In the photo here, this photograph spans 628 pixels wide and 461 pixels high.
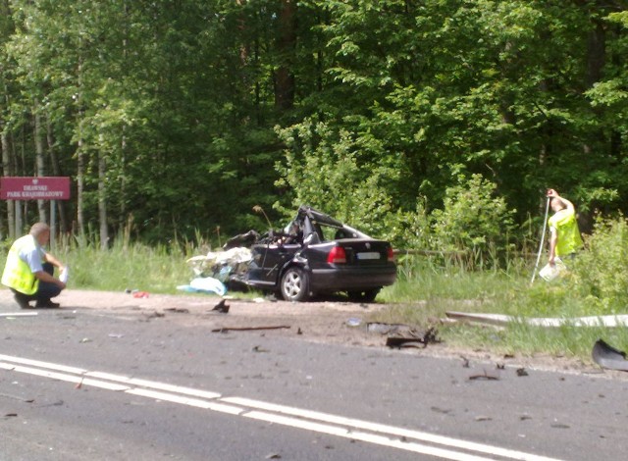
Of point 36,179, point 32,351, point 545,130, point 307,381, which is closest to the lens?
point 307,381

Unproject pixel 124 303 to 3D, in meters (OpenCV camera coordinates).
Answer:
(-2.99, 1.15, 15.31)

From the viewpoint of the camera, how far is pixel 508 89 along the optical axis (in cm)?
2631

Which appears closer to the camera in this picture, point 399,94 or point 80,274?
point 80,274

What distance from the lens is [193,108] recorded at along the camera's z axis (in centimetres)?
3150

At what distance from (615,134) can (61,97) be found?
1751 cm

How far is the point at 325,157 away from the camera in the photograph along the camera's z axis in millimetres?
25141

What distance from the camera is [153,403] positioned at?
7457 mm

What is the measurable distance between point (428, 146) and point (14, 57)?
1570 centimetres

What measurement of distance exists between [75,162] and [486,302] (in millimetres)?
31769

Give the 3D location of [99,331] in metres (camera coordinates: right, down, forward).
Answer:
(-2.55, 1.19, 11.53)

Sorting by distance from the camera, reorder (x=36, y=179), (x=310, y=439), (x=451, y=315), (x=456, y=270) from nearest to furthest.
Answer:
1. (x=310, y=439)
2. (x=451, y=315)
3. (x=456, y=270)
4. (x=36, y=179)

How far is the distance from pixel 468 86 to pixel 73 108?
13.7 metres

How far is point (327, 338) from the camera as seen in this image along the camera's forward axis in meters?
11.0

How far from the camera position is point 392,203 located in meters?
27.9

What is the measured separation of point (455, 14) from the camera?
89.8 feet

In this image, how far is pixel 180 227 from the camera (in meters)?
31.7

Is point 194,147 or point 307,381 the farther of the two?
point 194,147

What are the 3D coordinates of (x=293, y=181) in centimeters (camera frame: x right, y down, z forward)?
(-50, -121, 2428)

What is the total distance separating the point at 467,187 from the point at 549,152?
10.3 ft

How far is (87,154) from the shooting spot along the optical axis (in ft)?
118

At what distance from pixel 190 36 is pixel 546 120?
1147cm

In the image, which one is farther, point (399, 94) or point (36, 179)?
point (399, 94)
